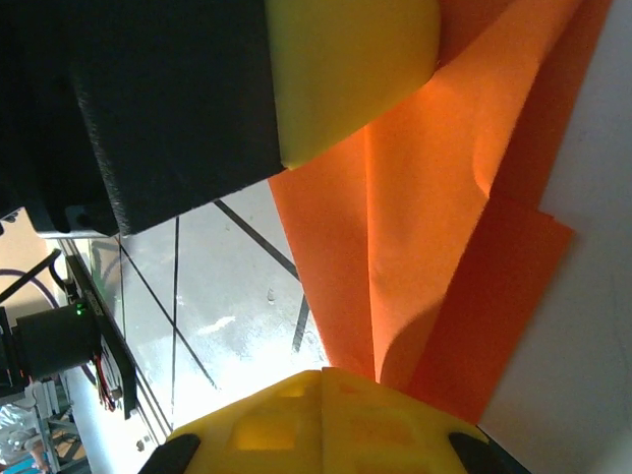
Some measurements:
the spot at <582, 275> depth:
6.9 centimetres.
the spot at <218, 330> z distance from camera:
18.9 centimetres.
the spot at <169, 327> z-depth:
24.4 centimetres.
lens-to-spot at <436, 281> distance:
9.0 centimetres.
